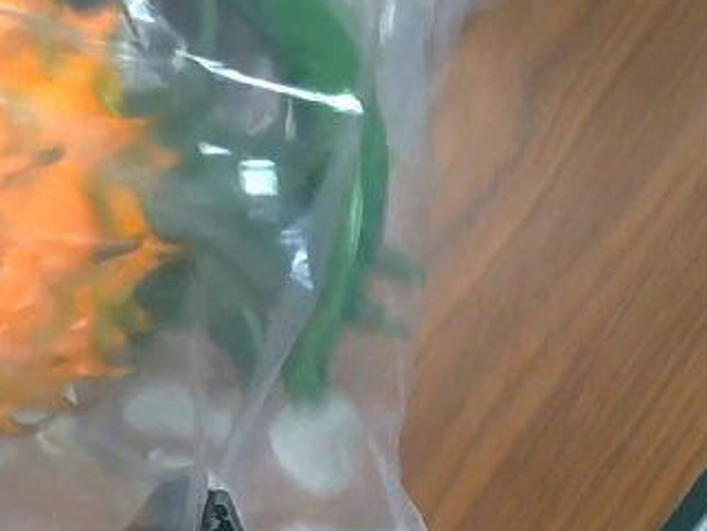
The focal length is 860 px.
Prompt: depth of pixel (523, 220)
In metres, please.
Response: 0.304 m.

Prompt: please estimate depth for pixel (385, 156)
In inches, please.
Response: 11.1 in.

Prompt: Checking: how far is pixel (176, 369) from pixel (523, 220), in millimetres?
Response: 129 mm.

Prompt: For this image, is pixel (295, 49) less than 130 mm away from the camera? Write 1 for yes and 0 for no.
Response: 0

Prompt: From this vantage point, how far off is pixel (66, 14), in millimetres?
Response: 239 mm.

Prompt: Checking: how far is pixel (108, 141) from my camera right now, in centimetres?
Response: 24.4 cm.

